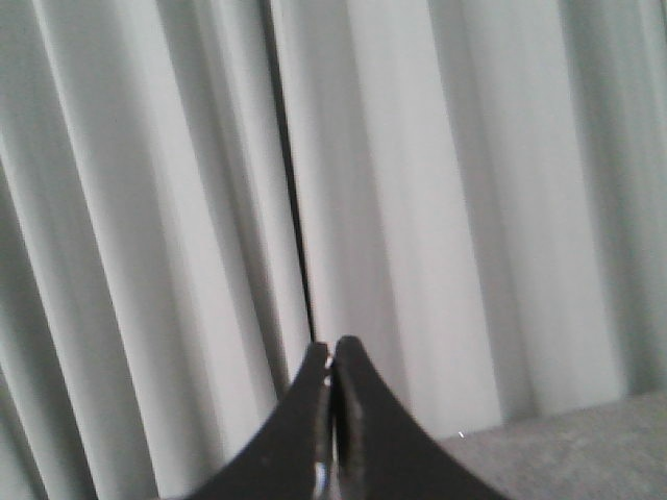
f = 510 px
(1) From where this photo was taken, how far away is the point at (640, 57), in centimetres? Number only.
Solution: 65.2
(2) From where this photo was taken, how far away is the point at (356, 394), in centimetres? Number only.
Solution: 8.7
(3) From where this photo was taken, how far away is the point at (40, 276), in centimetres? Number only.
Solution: 67.3
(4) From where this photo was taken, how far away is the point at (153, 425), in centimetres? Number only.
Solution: 70.0
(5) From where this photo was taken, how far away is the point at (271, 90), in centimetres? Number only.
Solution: 65.1
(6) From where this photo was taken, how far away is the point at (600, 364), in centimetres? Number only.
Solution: 68.8
